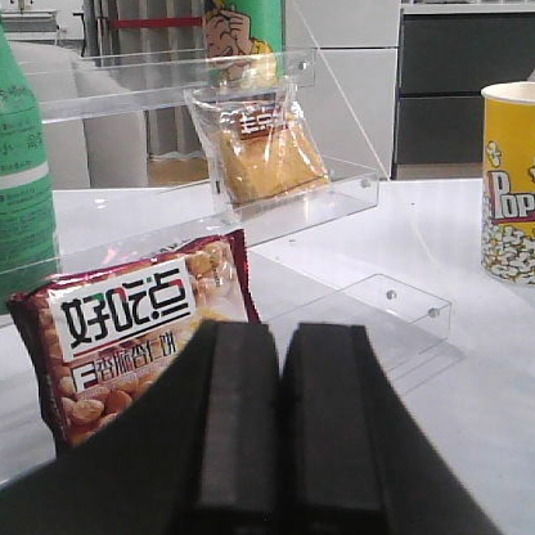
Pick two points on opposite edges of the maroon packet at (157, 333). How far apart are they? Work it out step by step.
Real size ≈ 13.4 cm
Endpoints: (35, 372), (252, 304)
Apparent size = sqrt((252 - 35)^2 + (372 - 304)^2) = 227 px
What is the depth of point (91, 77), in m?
0.417
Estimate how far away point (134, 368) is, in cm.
34.4
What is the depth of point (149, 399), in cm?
8.8
